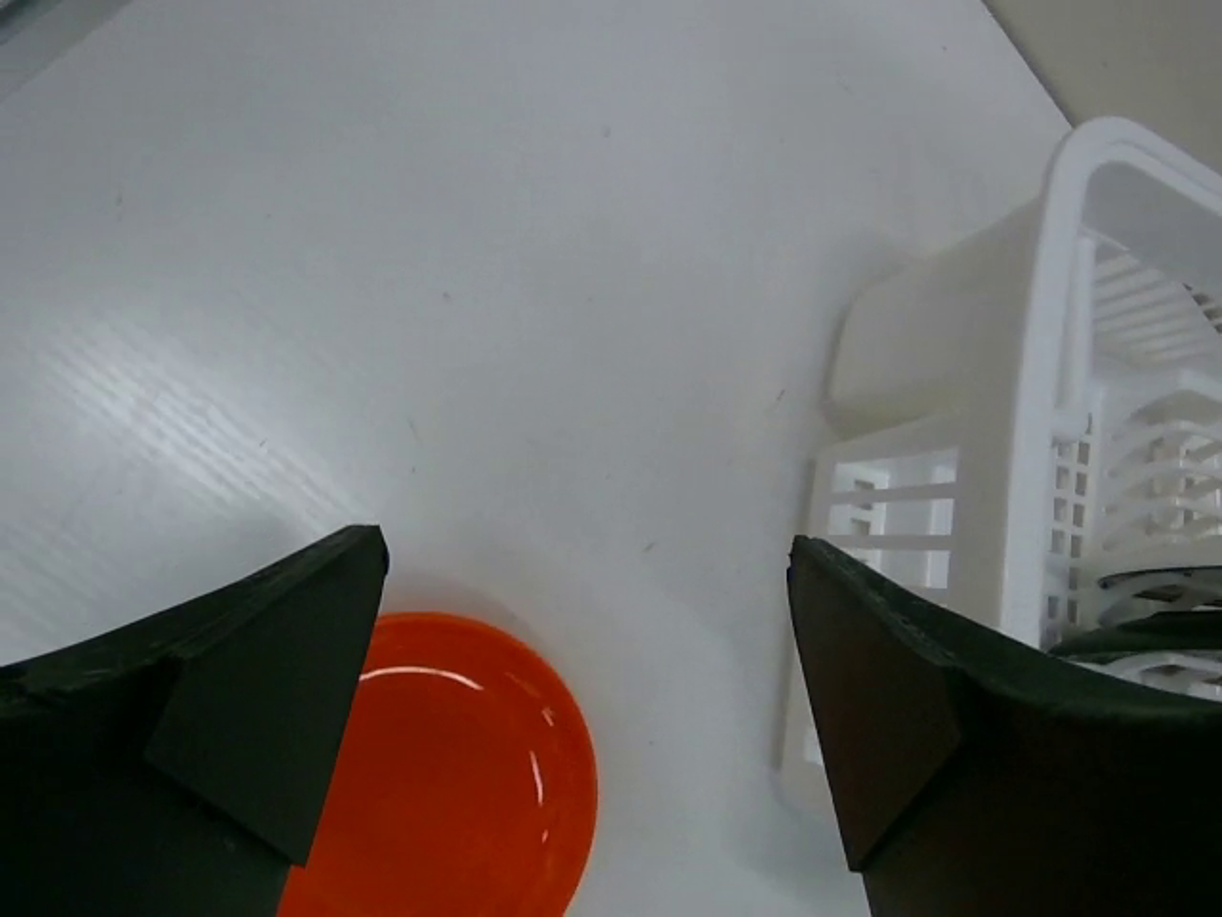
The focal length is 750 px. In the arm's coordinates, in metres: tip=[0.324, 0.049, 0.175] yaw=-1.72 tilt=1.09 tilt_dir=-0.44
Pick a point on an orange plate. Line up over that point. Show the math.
Orange plate: pixel (464, 788)
Going straight down, the gripper lands at: (400, 557)
Offset right in the image ≈ 0.028 m
Offset up in the image ≈ -0.089 m
Image right, in the arm's axes = (cos(yaw), sin(yaw)) = (cos(-1.72), sin(-1.72)) = (-0.149, -0.989)
Image up, in the arm's axes = (-sin(yaw), cos(yaw)) = (0.989, -0.149)
Move = offset right × image right + offset up × image up = 0.028 × (-0.149, -0.989) + (-0.089) × (0.989, -0.149) = (-0.092, -0.014) m
New position = tip + move = (0.324, 0.049) + (-0.092, -0.014) = (0.232, 0.035) m
Distance to move = √((-0.092)² + (-0.014)²) = 0.093 m
Lined up to begin with (within 0.02 m)? 0.093 ≥ 0.02, so no
